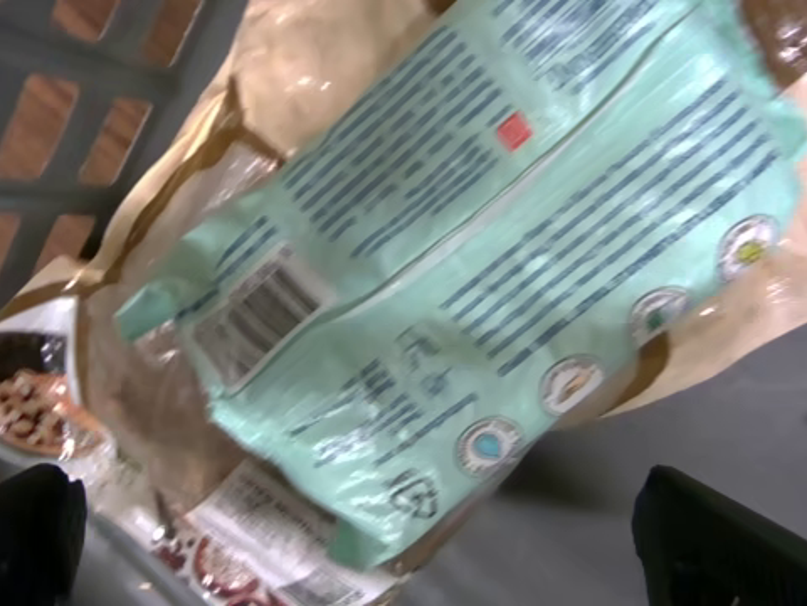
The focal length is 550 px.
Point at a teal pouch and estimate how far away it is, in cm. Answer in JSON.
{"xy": [409, 300], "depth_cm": 9.9}
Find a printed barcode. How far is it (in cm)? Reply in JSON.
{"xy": [259, 318], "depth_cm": 10.1}
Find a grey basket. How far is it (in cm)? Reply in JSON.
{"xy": [2, 31], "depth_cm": 10.1}
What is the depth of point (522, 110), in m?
0.095
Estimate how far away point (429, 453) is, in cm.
10.2
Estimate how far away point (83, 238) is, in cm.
15.2
